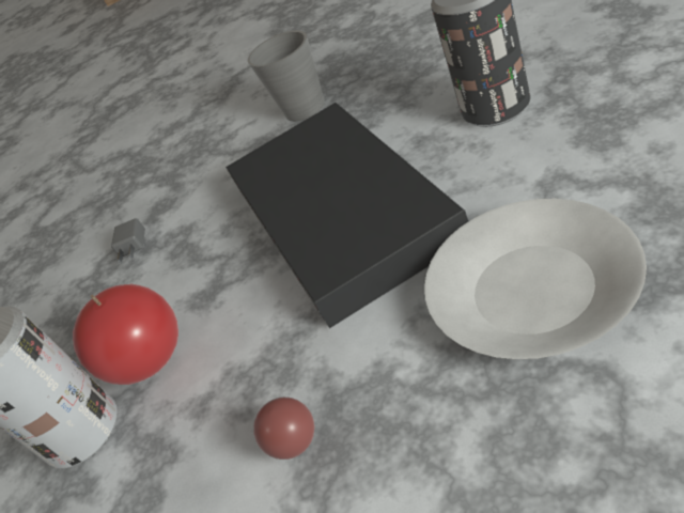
| distance between the point at column 329, row 93 and the box at column 344, row 211 (meters) | 0.273 |
| lens-to-cup at column 289, row 74 distance (meters) | 0.707 |
| proximity winner the point at column 278, row 290 vs the plug at column 127, row 238 | point at column 278, row 290 |
| the box at column 344, row 211 depth value (meters) | 0.551 |
